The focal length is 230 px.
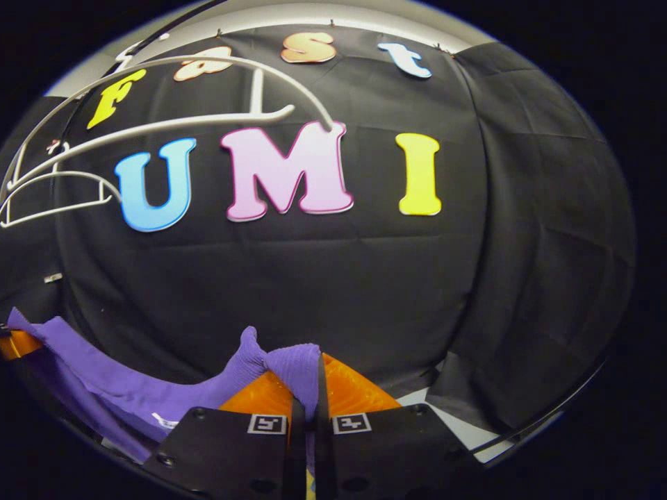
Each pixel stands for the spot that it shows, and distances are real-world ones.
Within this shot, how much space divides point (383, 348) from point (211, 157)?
0.91 meters

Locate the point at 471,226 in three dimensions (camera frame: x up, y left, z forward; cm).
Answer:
(10.1, -50.8, 69.3)

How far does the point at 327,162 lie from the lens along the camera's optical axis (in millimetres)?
555

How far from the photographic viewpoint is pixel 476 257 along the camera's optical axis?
73.0 cm

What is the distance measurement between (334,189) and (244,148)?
0.28m

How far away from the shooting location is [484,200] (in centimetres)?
69.0

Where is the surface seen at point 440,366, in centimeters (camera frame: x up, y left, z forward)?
(-64.1, -55.3, 86.4)

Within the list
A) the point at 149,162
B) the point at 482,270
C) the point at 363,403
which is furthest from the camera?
the point at 482,270

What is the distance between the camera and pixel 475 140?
0.64 m

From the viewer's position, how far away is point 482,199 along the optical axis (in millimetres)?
687

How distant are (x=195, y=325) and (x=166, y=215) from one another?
40.0 cm

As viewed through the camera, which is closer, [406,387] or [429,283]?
[429,283]

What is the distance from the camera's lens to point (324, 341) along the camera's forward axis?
653 mm

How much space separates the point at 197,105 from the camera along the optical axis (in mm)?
452

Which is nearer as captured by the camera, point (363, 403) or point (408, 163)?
point (363, 403)

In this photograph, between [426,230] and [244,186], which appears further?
[426,230]

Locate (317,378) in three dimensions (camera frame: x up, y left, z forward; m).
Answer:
(-0.070, 0.006, 0.090)

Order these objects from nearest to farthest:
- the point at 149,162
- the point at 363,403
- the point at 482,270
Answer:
1. the point at 363,403
2. the point at 149,162
3. the point at 482,270

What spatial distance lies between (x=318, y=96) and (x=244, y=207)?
45.0cm

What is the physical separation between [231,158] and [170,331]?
0.67m

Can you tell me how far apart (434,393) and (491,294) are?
693mm

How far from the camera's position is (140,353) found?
518mm

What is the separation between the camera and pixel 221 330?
0.59m
